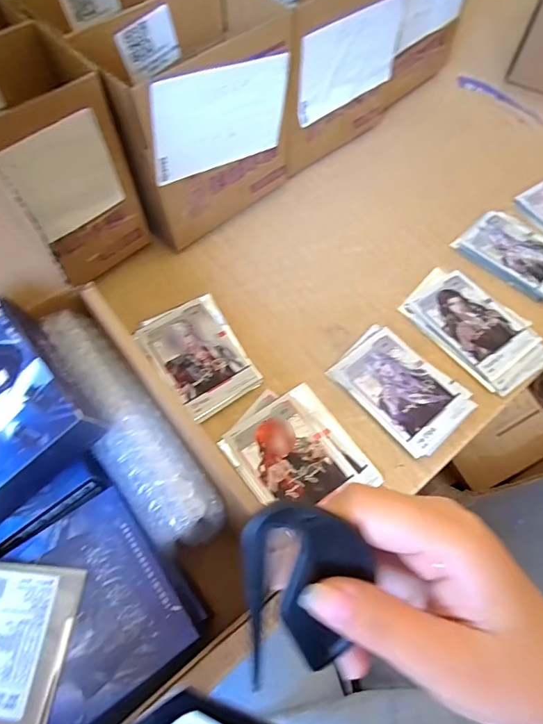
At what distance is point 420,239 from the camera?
455 millimetres

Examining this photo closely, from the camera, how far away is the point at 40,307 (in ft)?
0.947

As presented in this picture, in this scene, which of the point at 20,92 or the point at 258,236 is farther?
the point at 258,236

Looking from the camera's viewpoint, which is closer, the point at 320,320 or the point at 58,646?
the point at 58,646

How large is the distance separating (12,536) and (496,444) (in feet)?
2.072

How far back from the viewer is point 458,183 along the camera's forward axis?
500mm

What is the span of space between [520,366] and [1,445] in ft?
1.266

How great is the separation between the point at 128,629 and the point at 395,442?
0.731 feet

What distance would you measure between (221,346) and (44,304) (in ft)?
0.457

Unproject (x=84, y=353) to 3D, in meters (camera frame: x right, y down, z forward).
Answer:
(-0.117, -0.005, 0.278)

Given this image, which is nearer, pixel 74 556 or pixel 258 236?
pixel 74 556

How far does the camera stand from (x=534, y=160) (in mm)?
516

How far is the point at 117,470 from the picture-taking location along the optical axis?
0.253 m

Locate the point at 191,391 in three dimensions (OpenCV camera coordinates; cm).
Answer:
(-6.5, 2.5, 35.7)

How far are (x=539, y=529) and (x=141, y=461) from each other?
43.34 inches

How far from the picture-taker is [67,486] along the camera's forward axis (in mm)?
269

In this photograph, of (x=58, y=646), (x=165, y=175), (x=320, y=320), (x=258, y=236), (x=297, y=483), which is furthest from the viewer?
(x=258, y=236)

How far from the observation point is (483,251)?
0.434m

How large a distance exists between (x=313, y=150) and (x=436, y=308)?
0.217m

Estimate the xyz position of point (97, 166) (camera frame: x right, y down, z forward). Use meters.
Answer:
(-0.130, -0.146, 0.342)

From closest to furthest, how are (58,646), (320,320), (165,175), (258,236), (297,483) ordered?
(58,646), (297,483), (165,175), (320,320), (258,236)

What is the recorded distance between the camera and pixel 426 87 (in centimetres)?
57.6

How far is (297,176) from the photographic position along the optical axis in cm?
48.8
